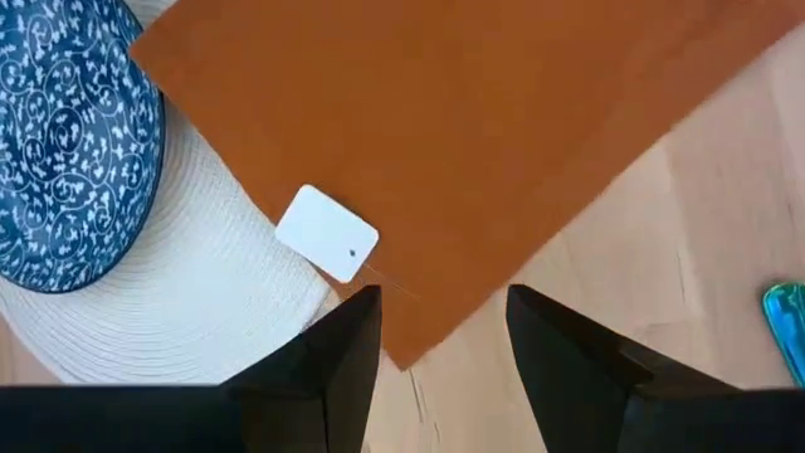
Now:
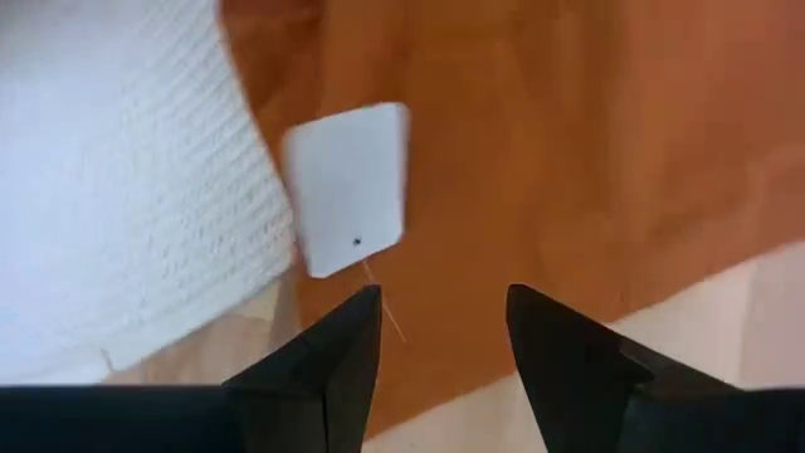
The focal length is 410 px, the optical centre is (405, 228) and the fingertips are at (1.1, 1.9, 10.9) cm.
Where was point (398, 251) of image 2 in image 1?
[380, 246]
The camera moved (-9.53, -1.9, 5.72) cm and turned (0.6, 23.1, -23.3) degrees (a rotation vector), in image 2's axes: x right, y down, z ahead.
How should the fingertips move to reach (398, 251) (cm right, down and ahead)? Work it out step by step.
Match in image 1: (380, 246)
Lens distortion: small
With the camera's turn undone = (380, 246) rotated by (-0.6, -23.1, 23.3) degrees = (198, 204)
Shift in x = 198 - 398 = -200 px
Pixels from centre = 198 - 405 = -207 px
Depth = (focal length * move right - pixels from centre * move ahead) / shift = (410 * (-9.53) - (-207) * 5.72) / (-200) = (-3907.3 - (-1184.04)) / (-200) = -2723.26 / (-200) = 13.6 cm
Right of the camera = (x - centre x) * depth / focal length = (398 - 405) * 13.6 / 410 = -0.2 cm
Down from the camera = (y - centre y) * depth / focal length = (251 - 228) * 13.6 / 410 = 0.8 cm
Offset = (right, down, depth) - fingertips = (-0.2, 0.8, 13.6) - (1.1, 1.9, 10.9) = (-1.3, -1.1, 2.7) cm
Between the fingers? no
